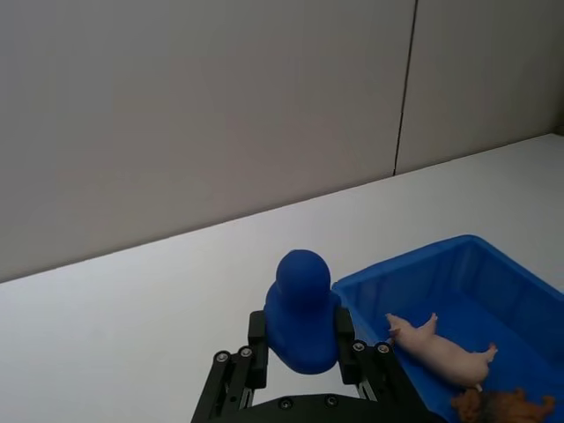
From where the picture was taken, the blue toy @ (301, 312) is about 160 millimetres away.
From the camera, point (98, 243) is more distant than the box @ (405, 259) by 132 millimetres.
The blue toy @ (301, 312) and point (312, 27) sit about 403 millimetres from each other.
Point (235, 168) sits 500 millimetres from the camera.
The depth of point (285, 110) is 490 millimetres.
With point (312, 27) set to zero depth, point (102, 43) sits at -86 millimetres.
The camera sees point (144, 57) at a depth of 384 millimetres.
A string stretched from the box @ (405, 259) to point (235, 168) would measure 272 millimetres.
